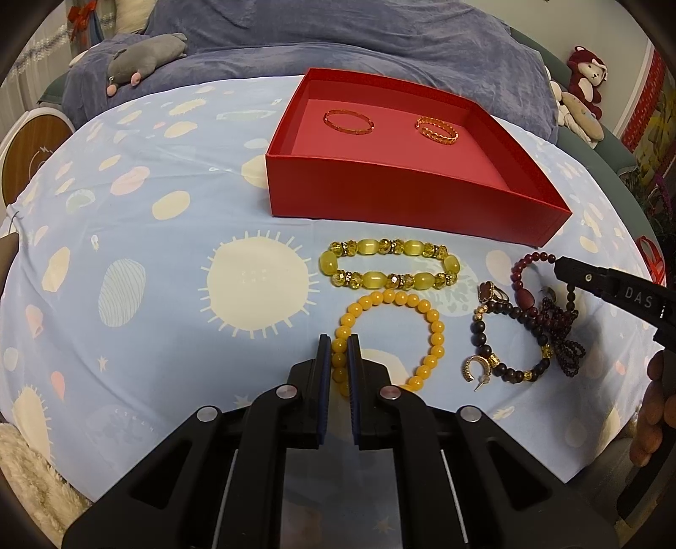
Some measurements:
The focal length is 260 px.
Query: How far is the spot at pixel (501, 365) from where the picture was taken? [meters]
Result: Estimated at 0.124 meters.
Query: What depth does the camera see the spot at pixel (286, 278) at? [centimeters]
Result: Its depth is about 14.7 centimeters.
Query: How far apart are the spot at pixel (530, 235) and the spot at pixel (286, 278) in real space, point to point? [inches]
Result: Close to 7.8 inches.
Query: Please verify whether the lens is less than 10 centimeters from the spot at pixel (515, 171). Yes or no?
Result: No.
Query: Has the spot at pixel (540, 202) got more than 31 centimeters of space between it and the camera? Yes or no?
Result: No.
